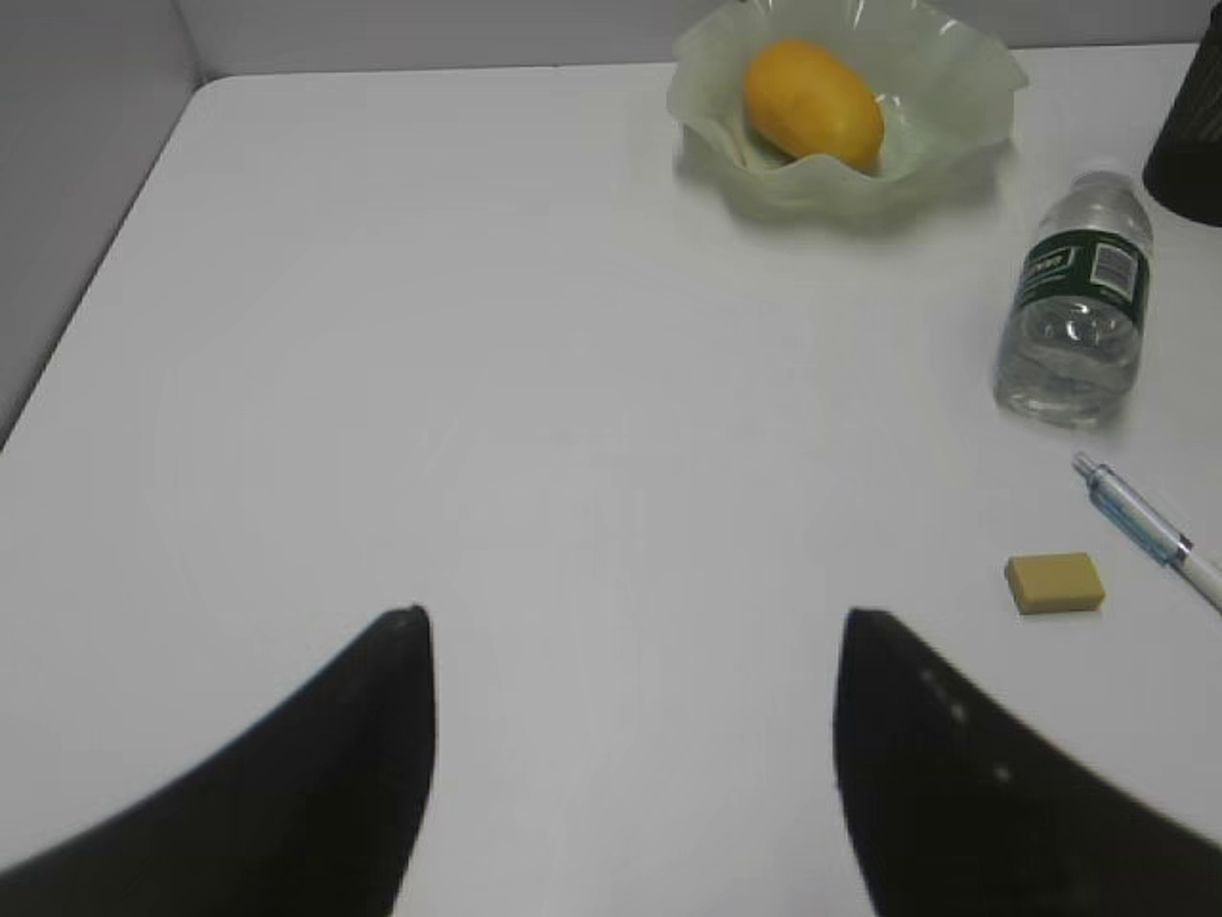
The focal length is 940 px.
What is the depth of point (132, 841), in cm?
7.0
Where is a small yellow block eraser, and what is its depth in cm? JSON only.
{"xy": [1045, 581], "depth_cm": 38.1}
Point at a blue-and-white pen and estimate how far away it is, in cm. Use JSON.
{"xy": [1121, 505], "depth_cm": 41.0}
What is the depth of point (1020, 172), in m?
0.58
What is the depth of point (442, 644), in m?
0.38
